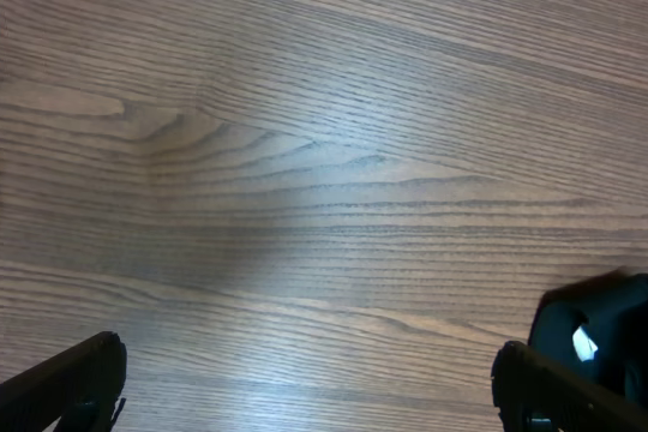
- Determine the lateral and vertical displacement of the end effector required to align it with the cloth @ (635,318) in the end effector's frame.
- 26.8 centimetres to the right, 14.4 centimetres down
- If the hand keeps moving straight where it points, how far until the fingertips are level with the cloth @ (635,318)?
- 18.0 centimetres
